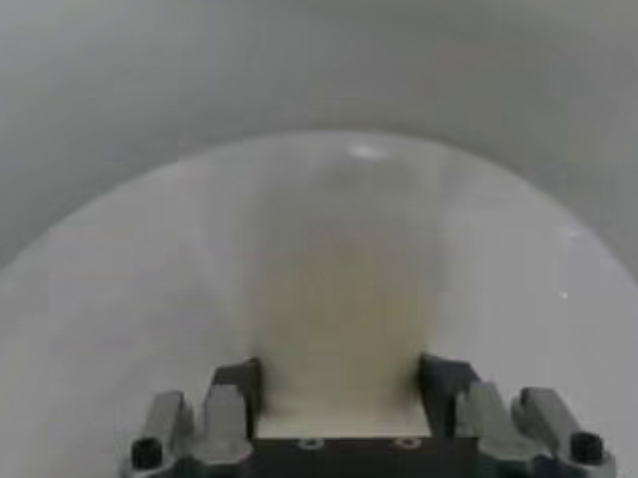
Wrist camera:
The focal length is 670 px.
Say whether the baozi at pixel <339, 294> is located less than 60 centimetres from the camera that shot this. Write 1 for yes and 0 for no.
1
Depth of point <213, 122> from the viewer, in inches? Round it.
Close to 9 inches.
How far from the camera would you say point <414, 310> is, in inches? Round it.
Its depth is about 10 inches.
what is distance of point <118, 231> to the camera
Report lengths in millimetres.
I'd say 210 millimetres.
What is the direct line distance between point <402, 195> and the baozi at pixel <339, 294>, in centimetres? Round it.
Around 4 centimetres.
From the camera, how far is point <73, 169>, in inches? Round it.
Depth: 9 inches.
